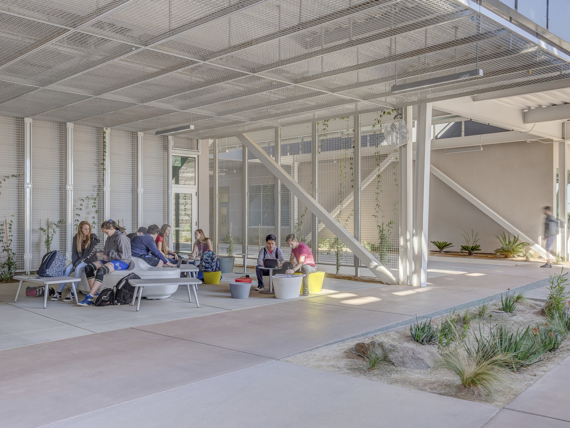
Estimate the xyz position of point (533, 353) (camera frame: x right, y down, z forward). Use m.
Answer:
(2.28, 1.27, 4.62)

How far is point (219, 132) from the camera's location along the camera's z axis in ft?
41.5

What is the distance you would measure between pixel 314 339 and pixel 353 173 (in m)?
5.95

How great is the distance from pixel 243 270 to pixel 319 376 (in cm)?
772

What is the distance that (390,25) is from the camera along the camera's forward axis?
5711 millimetres

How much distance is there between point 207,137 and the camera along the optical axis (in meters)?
13.5

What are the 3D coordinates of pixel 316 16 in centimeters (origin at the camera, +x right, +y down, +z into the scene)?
(34, -214, 546)

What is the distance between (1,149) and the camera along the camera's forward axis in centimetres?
1030

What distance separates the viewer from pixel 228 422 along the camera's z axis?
3166 millimetres

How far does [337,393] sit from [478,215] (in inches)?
592

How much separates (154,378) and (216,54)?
4.21m

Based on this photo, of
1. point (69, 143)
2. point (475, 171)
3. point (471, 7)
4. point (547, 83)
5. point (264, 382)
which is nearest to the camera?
point (264, 382)

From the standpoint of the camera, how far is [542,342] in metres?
4.93

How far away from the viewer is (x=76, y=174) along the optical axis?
37.5ft

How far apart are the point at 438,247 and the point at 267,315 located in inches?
465

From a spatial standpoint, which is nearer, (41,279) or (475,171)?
(41,279)

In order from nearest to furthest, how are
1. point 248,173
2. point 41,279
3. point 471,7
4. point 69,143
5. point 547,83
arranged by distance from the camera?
point 471,7
point 41,279
point 547,83
point 69,143
point 248,173

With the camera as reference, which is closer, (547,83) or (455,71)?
(455,71)

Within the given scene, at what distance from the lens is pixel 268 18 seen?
5.53 metres

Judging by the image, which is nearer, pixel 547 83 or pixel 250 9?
pixel 250 9

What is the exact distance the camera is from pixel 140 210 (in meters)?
12.4

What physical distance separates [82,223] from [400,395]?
6.11 m

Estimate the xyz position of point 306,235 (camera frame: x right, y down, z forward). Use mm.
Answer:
(514, 514, 11930)
